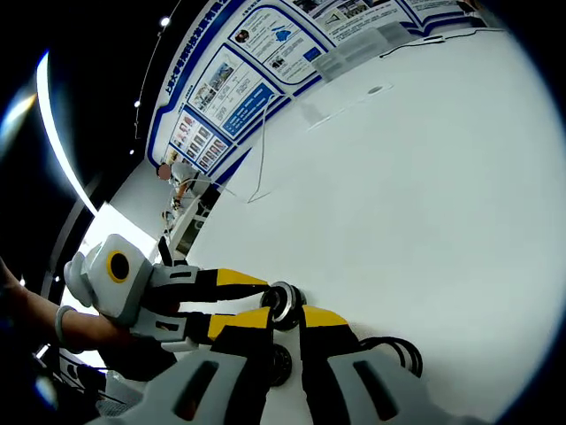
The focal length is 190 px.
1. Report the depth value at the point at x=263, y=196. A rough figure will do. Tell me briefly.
Its depth is about 37 cm.
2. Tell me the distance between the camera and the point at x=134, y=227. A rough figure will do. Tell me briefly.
Depth: 338 cm.
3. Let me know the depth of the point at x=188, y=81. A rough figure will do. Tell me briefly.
Close to 186 cm.
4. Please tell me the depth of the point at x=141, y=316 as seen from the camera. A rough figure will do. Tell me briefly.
About 11 cm.
